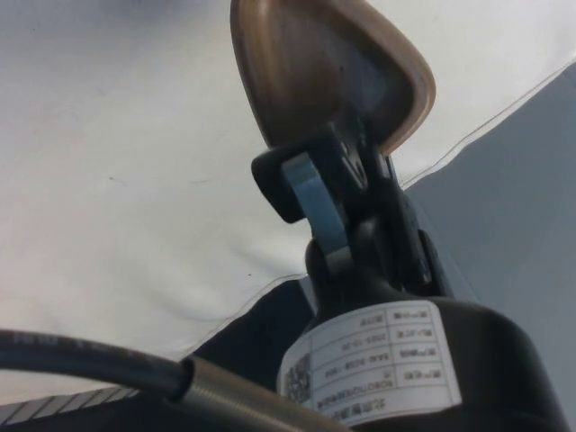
Is the point at (x=164, y=327) at a shallower depth than the point at (x=36, y=312)?
A: Yes
B: No
B
Distance from the point at (x=110, y=198) to the point at (x=547, y=161)?
A: 0.991 m
B: 2.162 m
A
What distance is the point at (x=110, y=198) from the camera at?
A: 0.411 m
B: 0.279 m
A
For the point at (x=43, y=232) and the point at (x=281, y=247), which is farther from the camera?
A: the point at (x=281, y=247)
B: the point at (x=43, y=232)
A
What's the distance to the point at (x=547, y=161) from the camera position?
A: 0.538 m
B: 0.782 m
C: 1.137 m
C
How much is the distance from the point at (x=164, y=327) to the point at (x=43, y=232)?
A: 0.323 m
B: 0.164 m
A
